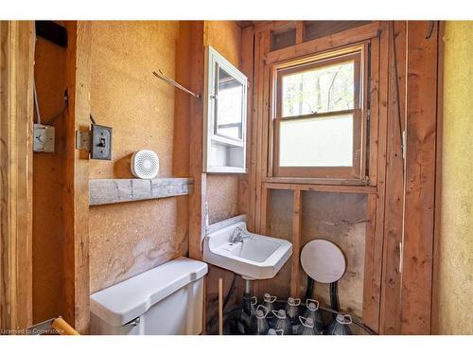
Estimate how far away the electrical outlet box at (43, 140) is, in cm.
69.7
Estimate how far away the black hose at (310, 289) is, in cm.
159.3
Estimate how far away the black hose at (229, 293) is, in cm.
162.8
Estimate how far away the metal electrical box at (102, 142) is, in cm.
81.5
